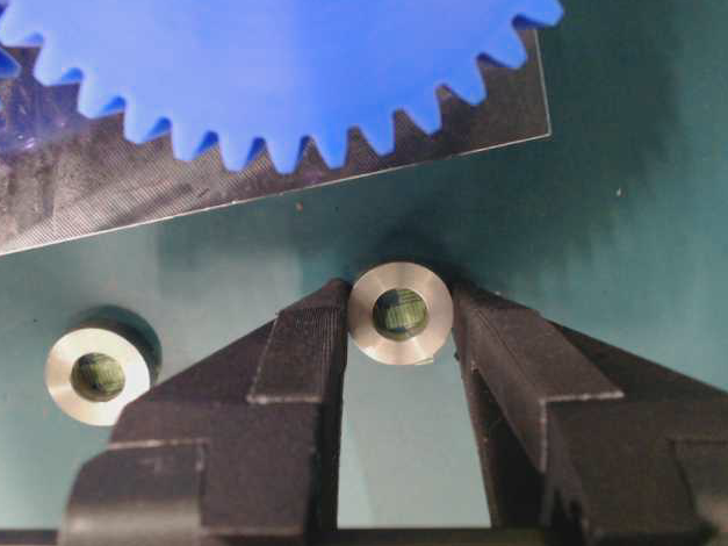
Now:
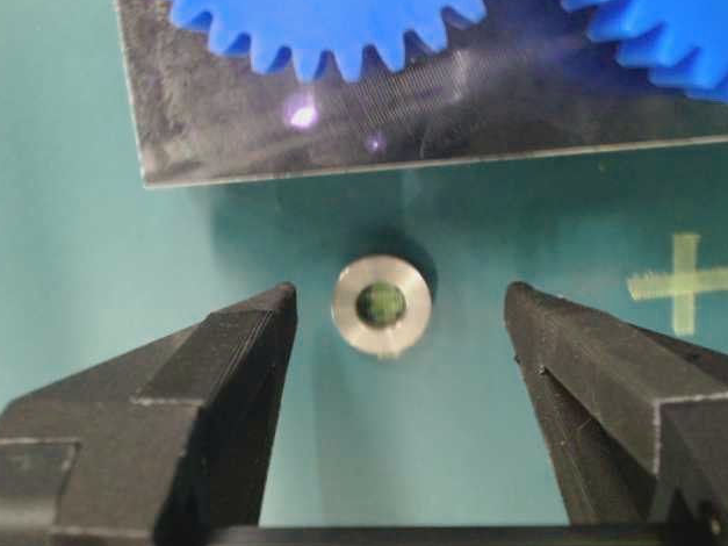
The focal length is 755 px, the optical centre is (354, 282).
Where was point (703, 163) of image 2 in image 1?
[403, 187]
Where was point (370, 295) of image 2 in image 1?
[93, 364]
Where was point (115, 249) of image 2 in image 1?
out of view
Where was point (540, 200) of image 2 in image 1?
[244, 246]
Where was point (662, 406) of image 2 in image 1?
on the gripper
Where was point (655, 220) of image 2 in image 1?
[368, 251]
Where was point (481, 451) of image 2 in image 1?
hidden
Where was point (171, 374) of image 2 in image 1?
on the gripper
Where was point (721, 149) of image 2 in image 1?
[419, 170]
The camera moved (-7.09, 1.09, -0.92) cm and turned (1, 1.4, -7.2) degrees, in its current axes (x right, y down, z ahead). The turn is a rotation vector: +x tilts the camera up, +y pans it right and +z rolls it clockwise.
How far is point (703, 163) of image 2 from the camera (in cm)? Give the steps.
Match in image 1: (403, 187)
Lens distortion: small
With the camera's turn undone = (403, 187) rotated by (-1, -1.4, 7.2) degrees = (395, 206)
Parallax in x = 395 - 703 = -308 px
Pixels from centre = 395 - 354 = 41 px
Depth = (focal length * move right - pixels from centre * move ahead) / parallax = (755 * (-7.09) - 41 * (-0.92)) / (-308) = (-5352.95 - (-37.72)) / (-308) = -5315.23 / (-308) = 17.3 cm
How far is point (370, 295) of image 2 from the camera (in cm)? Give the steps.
Match in image 1: (93, 364)
Lens distortion: small
With the camera's turn undone = (93, 364) rotated by (-1, -1.4, 7.2) degrees = (63, 343)
Parallax in x = 63 - 370 = -307 px
Pixels from centre = 63 - 354 = -291 px
Depth = (focal length * move right - pixels from centre * move ahead) / parallax = (755 * (-7.09) - (-291) * (-0.92)) / (-307) = (-5352.95 - 267.72) / (-307) = -5620.67 / (-307) = 18.3 cm
